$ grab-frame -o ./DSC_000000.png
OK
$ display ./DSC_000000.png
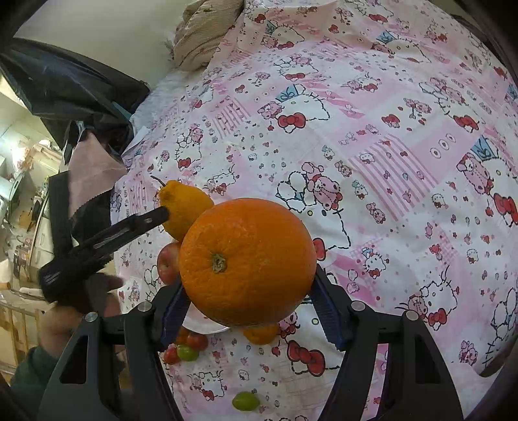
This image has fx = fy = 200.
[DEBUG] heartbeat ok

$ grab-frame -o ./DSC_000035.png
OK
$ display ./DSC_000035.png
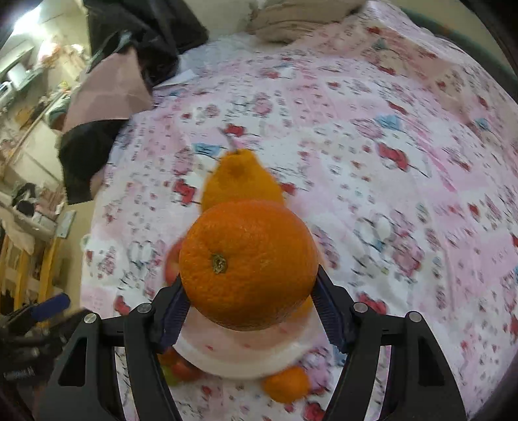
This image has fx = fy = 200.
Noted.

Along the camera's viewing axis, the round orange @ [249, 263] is 0.08 meters out.
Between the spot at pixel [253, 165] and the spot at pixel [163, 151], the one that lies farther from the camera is the spot at pixel [163, 151].
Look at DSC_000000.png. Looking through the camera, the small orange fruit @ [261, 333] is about 0.21 meters away.
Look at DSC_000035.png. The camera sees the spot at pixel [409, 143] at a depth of 0.25 meters.
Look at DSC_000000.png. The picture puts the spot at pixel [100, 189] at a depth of 0.49 meters.
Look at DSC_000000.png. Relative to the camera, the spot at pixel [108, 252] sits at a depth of 0.14 meters.
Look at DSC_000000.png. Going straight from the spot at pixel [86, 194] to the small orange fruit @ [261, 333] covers 0.59 meters.
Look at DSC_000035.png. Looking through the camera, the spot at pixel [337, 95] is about 0.34 meters away.
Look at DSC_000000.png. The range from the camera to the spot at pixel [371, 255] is 0.19 meters.
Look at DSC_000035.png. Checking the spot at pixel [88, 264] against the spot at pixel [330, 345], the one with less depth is the spot at pixel [330, 345].
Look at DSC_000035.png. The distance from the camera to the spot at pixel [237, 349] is 0.18 meters.
